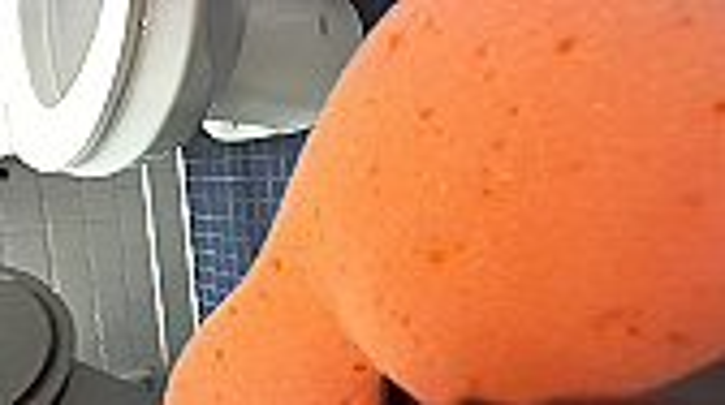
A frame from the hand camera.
Query: Please report the distance between the lens and the point at (494, 221).
A) 63mm
B) 21mm
C) 37mm
Result: A)
Query: Relative to the camera, is the point at (166, 325) nearer than the point at (420, 49)?
A) Yes
B) No
Result: B)
Query: how far is it the point at (420, 49) to the point at (494, 221)
A) 118mm
B) 64mm
C) 218mm
D) 35mm
Result: D)
